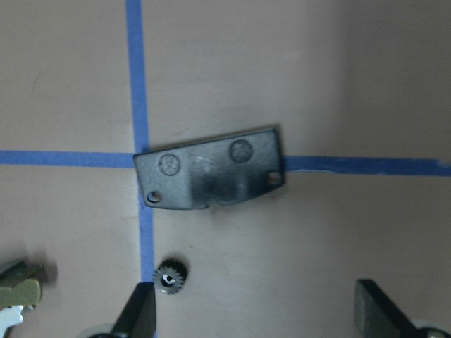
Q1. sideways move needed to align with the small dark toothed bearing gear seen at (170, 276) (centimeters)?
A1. It's 5.2 centimeters left.

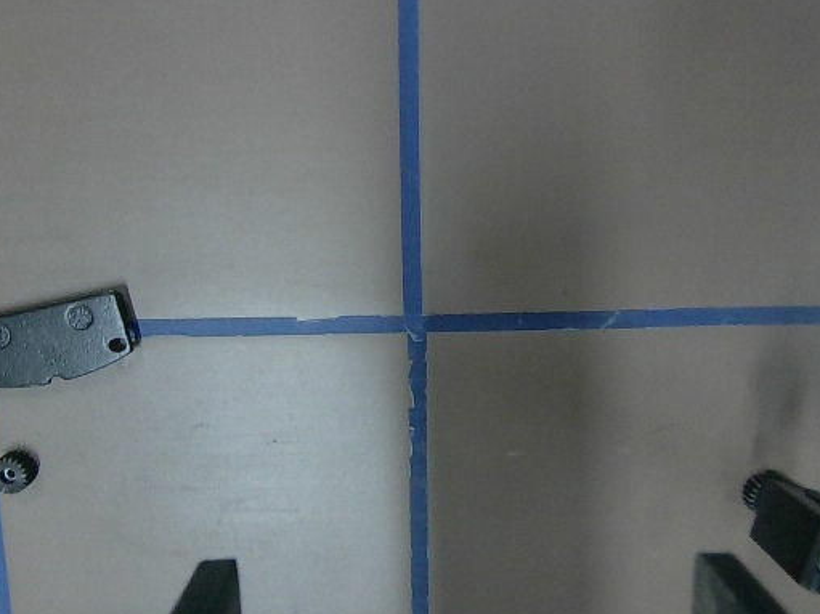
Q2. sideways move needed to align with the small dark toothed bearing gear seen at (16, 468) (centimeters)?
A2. It's 22.4 centimeters left.

